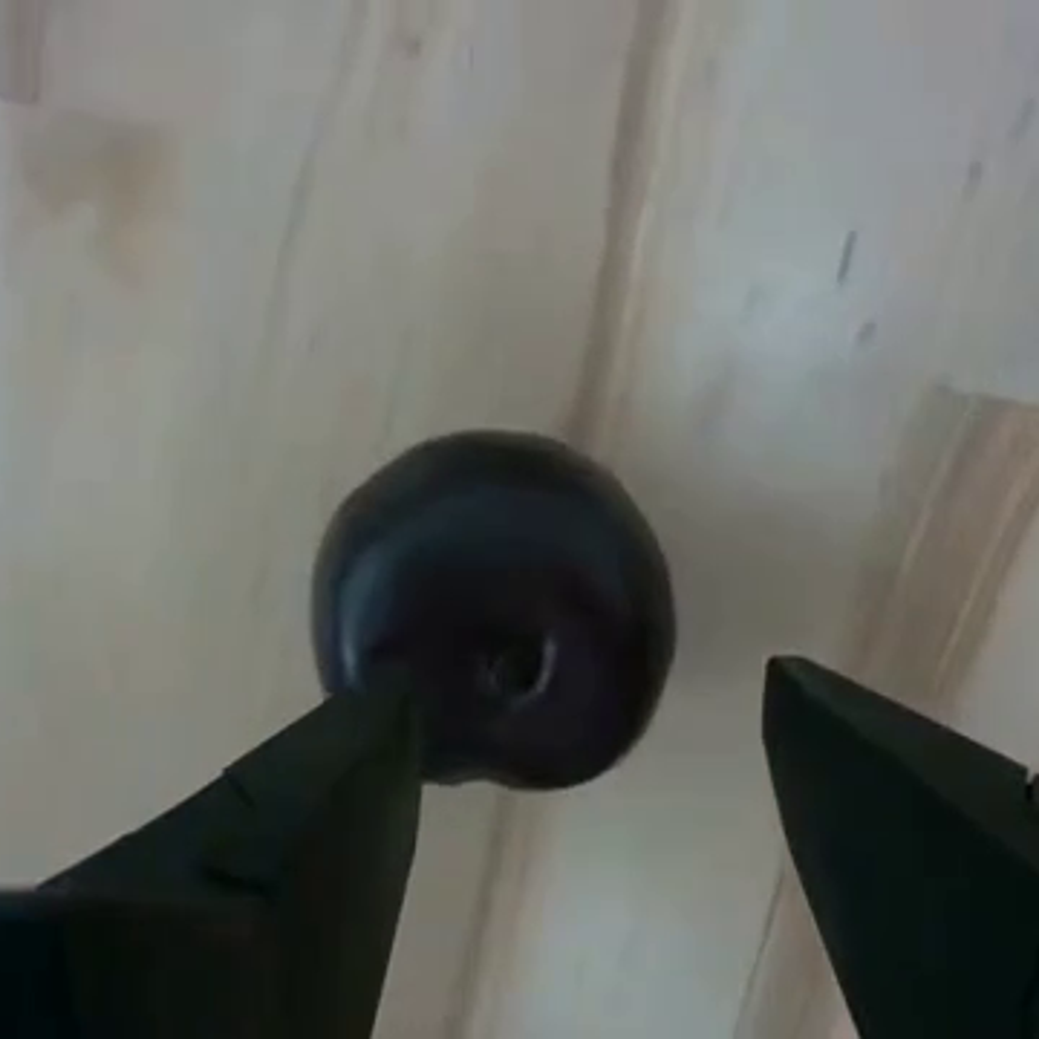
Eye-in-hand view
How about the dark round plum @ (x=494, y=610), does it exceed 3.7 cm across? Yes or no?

Yes.

